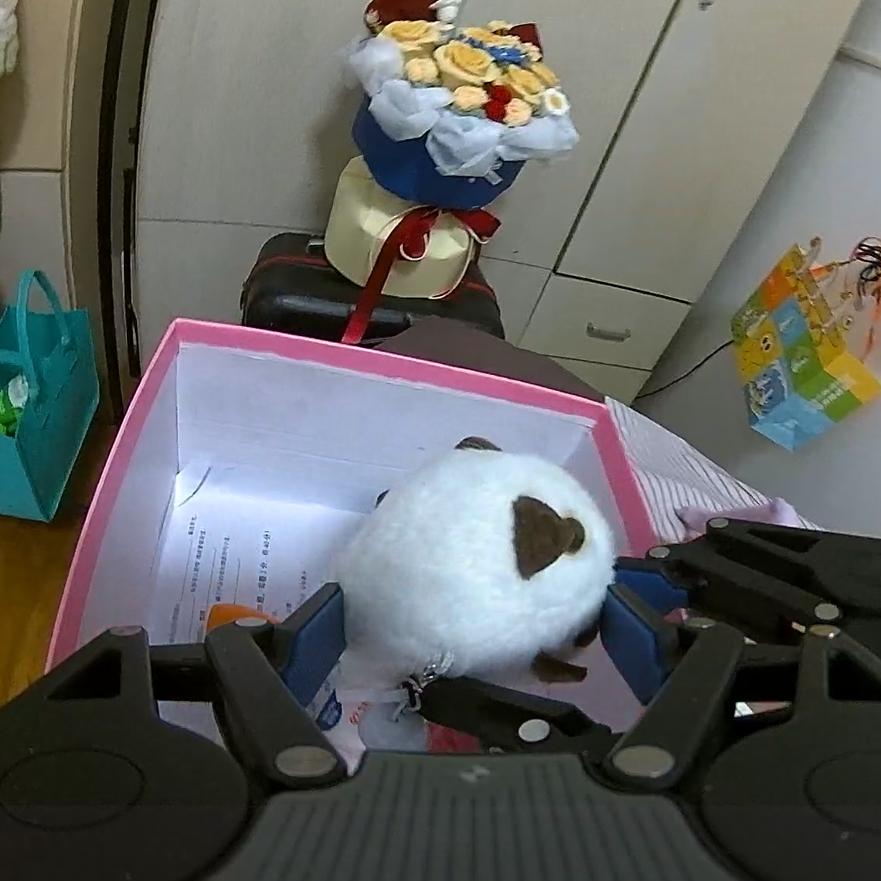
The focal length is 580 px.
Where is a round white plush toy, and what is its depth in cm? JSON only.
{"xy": [477, 563], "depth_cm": 13.1}
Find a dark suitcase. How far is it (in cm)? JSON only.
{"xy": [287, 293], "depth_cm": 67.8}
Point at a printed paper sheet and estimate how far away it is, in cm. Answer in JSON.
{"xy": [218, 556], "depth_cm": 26.4}
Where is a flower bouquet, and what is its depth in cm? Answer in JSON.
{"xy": [465, 115], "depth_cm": 48.3}
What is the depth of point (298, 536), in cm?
28.8
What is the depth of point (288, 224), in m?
0.792
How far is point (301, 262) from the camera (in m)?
0.712
